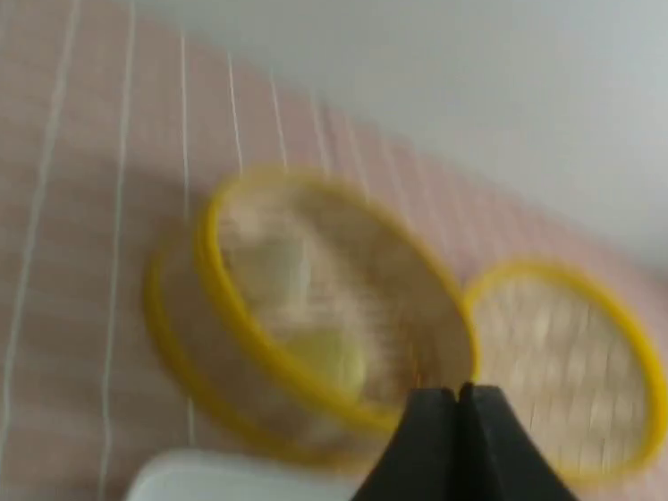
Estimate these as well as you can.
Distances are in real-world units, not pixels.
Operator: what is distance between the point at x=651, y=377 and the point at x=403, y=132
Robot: 13.5in
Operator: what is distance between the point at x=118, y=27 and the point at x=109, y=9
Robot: 0.8in
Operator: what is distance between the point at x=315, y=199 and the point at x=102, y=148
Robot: 5.7in
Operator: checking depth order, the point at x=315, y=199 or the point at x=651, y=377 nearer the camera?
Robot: the point at x=315, y=199
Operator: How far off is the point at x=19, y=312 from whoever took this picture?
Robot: 15.9in
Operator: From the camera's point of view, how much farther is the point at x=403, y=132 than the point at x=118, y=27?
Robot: 8.0in
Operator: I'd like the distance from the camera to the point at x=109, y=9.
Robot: 25.0in
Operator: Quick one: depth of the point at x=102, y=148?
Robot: 20.6in
